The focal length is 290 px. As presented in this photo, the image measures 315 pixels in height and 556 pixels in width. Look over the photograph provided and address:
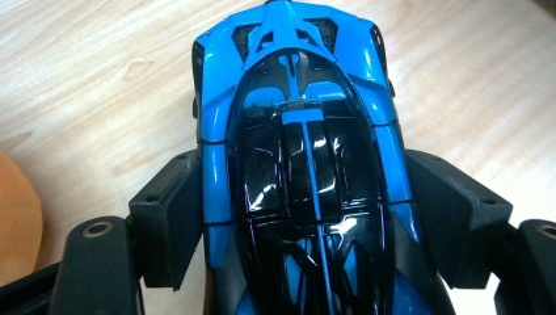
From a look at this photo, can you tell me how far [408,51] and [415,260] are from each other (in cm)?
14.6

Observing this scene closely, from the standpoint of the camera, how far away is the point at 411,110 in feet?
0.54

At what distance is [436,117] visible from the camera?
0.532 ft

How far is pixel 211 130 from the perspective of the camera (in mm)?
86

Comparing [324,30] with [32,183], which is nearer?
[324,30]

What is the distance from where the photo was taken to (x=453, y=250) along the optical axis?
0.07 meters

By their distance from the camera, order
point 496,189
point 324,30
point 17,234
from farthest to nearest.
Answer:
1. point 496,189
2. point 17,234
3. point 324,30

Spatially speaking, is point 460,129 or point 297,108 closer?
point 297,108

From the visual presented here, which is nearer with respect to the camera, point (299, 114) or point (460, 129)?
point (299, 114)

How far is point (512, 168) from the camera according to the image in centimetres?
15.0

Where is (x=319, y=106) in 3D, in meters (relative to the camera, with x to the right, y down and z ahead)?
(0.012, -0.015, 0.085)

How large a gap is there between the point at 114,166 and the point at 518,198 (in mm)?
220

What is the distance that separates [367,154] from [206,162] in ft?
0.15

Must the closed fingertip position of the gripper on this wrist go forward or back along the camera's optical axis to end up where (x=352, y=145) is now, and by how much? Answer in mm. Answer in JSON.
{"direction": "back", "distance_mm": 32}

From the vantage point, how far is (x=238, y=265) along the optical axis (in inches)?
2.94

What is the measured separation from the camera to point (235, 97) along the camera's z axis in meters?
0.09

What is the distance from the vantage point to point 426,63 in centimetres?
17.4

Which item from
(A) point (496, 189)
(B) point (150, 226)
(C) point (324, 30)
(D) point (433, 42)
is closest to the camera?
(B) point (150, 226)

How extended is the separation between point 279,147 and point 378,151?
2.9 centimetres

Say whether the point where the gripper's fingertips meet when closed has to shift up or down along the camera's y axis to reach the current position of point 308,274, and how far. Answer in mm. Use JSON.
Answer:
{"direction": "down", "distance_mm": 23}

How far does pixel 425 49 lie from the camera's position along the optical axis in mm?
178

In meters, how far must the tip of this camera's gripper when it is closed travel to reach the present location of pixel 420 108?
0.10

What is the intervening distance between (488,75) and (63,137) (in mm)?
259

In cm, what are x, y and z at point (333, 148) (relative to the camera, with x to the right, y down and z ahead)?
(1.6, -0.3, 8.1)

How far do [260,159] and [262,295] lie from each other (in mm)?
36

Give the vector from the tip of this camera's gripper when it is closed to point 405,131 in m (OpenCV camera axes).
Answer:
(0.063, -0.022, 0.047)

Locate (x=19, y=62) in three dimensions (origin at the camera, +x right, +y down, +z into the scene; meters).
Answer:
(-0.177, -0.065, 0.193)
